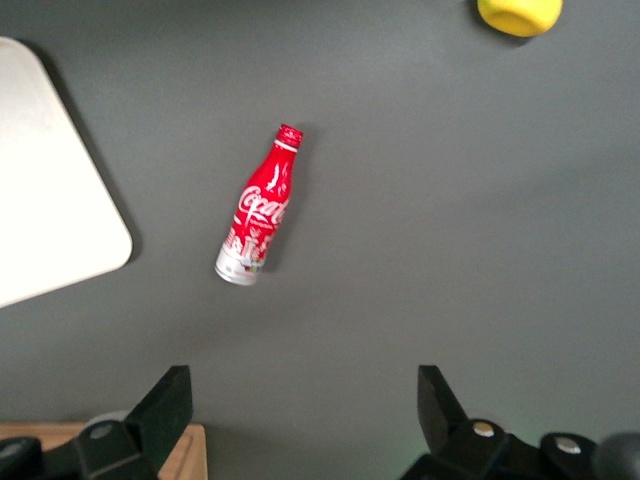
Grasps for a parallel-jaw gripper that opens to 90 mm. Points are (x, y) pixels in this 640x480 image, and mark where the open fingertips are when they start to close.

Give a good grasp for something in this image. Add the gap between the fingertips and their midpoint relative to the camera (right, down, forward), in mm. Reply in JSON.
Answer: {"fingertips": [[233, 192], [292, 215]], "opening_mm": 73, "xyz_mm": [-71, -42, 448]}

